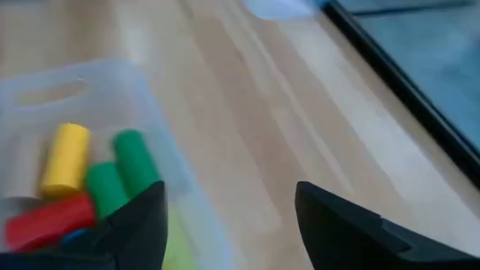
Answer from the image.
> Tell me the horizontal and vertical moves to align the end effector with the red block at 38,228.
Go 132 mm left and 71 mm down.
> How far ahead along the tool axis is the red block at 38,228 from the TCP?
I'd say 79 mm.
